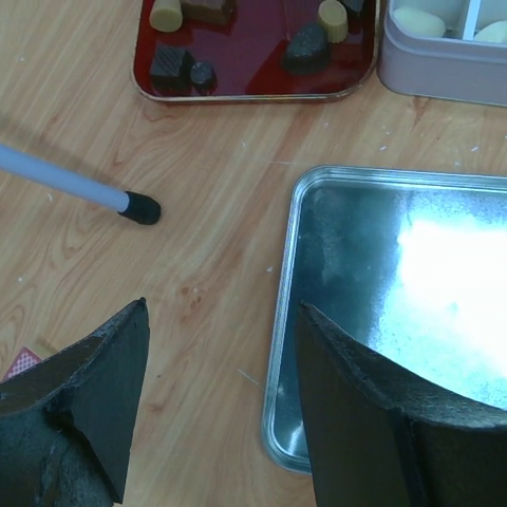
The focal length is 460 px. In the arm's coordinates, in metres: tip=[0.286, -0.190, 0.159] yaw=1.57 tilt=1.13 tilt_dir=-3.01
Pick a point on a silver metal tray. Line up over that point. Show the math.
Silver metal tray: pixel (464, 268)
Where the gripper would land: (278, 334)
Error right in the image: about 0.110 m
Error up in the image: about 0.038 m
Image right, in the arm's axes = (cos(yaw), sin(yaw)) = (cos(1.57), sin(1.57)) = (0.001, 1.000)
Image up, in the arm's axes = (-sin(yaw), cos(yaw)) = (-1.000, 0.001)
Move = error right * image right + error up * image up = 0.110 * (0.001, 1.000) + 0.038 * (-1.000, 0.001) = (-0.038, 0.110) m
New position = tip + move = (0.286, -0.190) + (-0.038, 0.110) = (0.248, -0.080) m
Length of the move = sqrt((-0.038)^2 + 0.110^2) = 0.116 m
Already lined up (within 0.02 m)? 0.116 >= 0.02, so no
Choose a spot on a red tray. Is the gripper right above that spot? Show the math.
Red tray: pixel (243, 47)
Where the gripper would land: (278, 334)
Error right in the image: about -0.022 m
Error up in the image: about 0.203 m
Image right, in the arm's axes = (cos(yaw), sin(yaw)) = (cos(1.57), sin(1.57)) = (0.001, 1.000)
Image up, in the arm's axes = (-sin(yaw), cos(yaw)) = (-1.000, 0.001)
Move = error right * image right + error up * image up = -0.022 * (0.001, 1.000) + 0.203 * (-1.000, 0.001) = (-0.203, -0.022) m
New position = tip + move = (0.286, -0.190) + (-0.203, -0.022) = (0.083, -0.212) m
Length of the move = sqrt((-0.203)^2 + (-0.022)^2) = 0.204 m
Lined up (within 0.02 m)? 0.204 >= 0.02, so no
